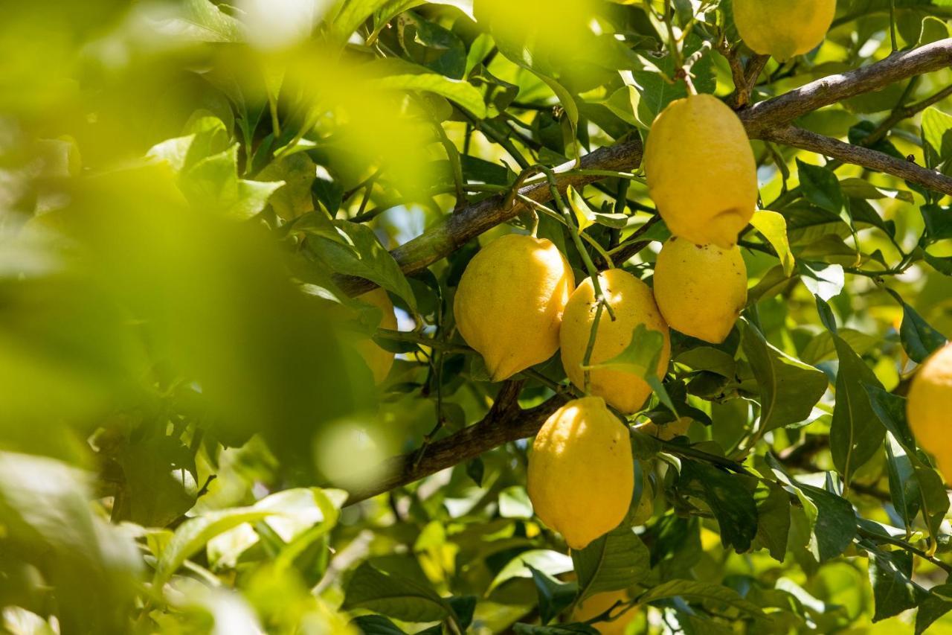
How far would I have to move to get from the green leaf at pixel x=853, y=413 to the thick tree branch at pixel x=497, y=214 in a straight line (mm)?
It's about 293 millimetres.
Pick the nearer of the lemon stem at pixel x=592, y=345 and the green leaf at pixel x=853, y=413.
That would be the lemon stem.
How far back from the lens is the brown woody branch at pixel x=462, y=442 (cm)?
Somewhere near 110.5 centimetres.
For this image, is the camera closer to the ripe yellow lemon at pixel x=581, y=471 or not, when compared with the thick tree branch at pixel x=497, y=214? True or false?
true
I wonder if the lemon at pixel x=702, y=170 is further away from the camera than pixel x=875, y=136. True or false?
false
